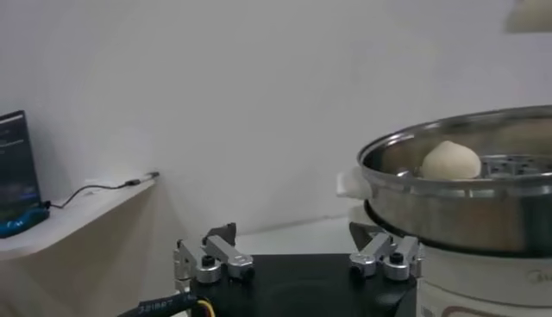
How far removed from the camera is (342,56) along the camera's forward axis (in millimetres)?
630

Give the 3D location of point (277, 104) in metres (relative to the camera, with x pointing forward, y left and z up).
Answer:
(0.672, 0.003, 0.134)

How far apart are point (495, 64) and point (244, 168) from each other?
1.990ft

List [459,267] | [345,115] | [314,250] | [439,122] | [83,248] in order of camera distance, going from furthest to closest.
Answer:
[83,248]
[345,115]
[314,250]
[439,122]
[459,267]

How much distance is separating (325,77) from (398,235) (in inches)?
16.97

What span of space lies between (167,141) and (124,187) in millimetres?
150

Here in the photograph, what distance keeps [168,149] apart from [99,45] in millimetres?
299

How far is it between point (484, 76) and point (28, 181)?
1.154 meters

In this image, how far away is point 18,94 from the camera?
737 mm

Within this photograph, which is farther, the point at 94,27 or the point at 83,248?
the point at 83,248

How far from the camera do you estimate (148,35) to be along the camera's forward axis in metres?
0.666

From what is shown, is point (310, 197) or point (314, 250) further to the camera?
point (310, 197)

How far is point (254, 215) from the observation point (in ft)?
2.442

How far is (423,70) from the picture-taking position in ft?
2.025

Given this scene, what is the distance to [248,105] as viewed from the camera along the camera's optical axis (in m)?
0.680

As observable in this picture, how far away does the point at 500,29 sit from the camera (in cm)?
58.2

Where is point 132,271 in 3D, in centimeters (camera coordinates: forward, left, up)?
(82.6, 43.0, -32.5)

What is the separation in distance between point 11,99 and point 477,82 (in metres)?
1.147

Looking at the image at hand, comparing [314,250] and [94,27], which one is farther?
[94,27]

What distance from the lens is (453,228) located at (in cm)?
26.1

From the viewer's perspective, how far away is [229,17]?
638 mm

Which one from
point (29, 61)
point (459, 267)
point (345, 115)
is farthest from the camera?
point (29, 61)

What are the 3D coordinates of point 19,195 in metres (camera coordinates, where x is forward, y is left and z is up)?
(0.760, 0.703, -0.092)
